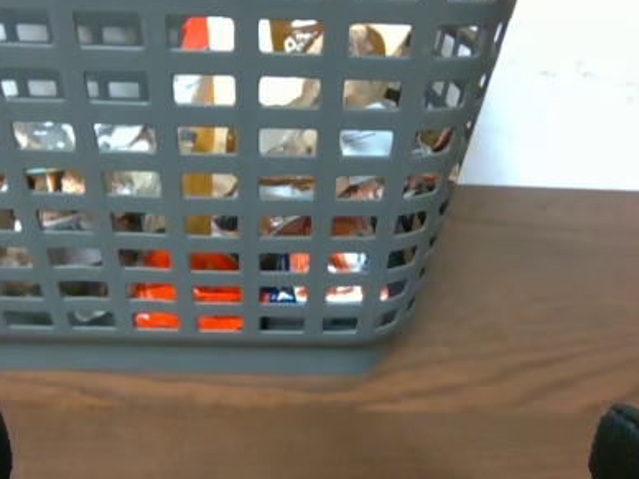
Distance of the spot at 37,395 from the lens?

314 millimeters

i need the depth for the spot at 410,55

224 millimeters

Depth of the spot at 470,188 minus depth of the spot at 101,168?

385 millimeters

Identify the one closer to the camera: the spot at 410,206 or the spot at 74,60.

The spot at 74,60

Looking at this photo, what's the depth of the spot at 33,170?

248 millimeters

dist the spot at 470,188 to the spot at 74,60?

497 millimeters

